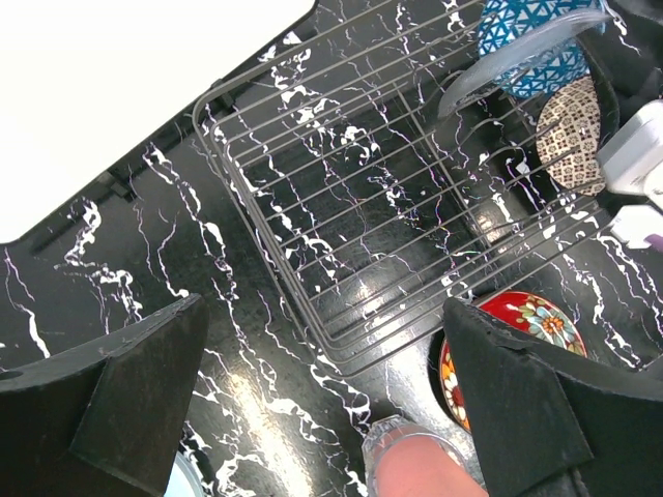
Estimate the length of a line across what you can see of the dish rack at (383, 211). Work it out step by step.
Actual size ≈ 34.0 cm
Opposite edges: (325, 31), (469, 298)
Apparent size = √((469 - 325)² + (298 - 31)²) = 303 px
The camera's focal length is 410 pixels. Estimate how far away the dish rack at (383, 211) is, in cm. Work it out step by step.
Depth = focal length × actual size / apparent size = 410 × 34.0 / 303 = 46.0 cm
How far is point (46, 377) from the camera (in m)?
0.07
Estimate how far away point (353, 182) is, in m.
0.44
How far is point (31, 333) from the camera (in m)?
0.39
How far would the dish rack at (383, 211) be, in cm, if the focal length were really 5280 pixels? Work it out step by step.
Depth = focal length × actual size / apparent size = 5280 × 34.0 / 303 = 592.5 cm
